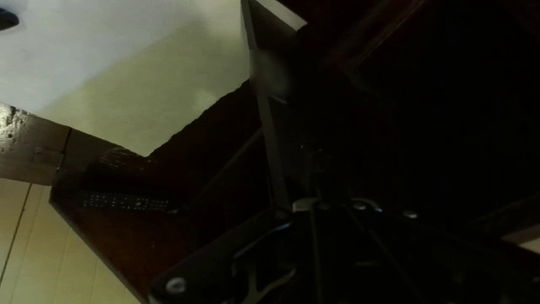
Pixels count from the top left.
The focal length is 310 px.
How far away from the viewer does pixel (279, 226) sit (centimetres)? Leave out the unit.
12
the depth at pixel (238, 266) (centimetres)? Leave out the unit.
10
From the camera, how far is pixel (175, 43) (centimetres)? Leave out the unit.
33
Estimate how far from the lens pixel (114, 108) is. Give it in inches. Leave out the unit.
15
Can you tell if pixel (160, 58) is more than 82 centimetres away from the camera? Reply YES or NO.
NO
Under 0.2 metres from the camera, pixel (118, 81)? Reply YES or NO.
NO
